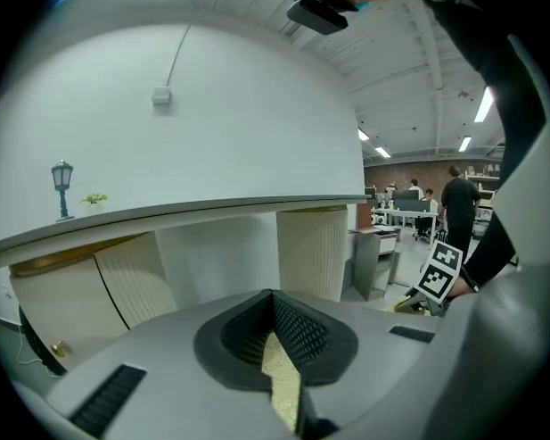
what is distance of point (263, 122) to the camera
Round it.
It's 71 cm away.

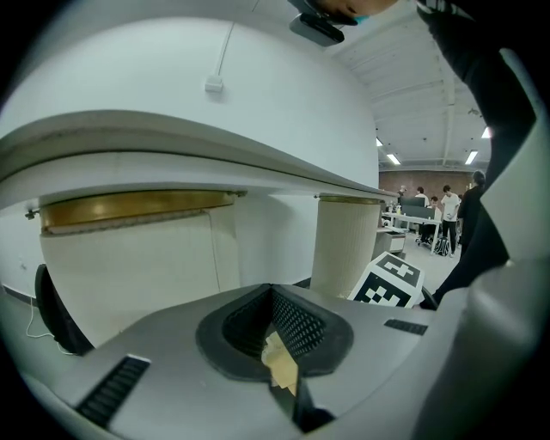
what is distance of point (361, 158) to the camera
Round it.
It's 110 cm away.

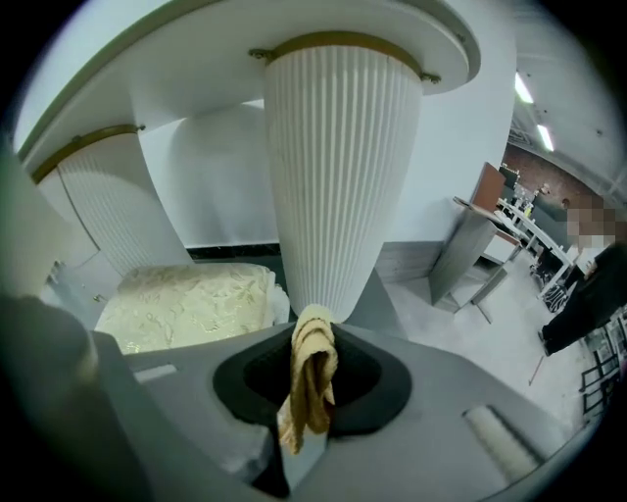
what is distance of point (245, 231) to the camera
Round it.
It's 73 cm away.

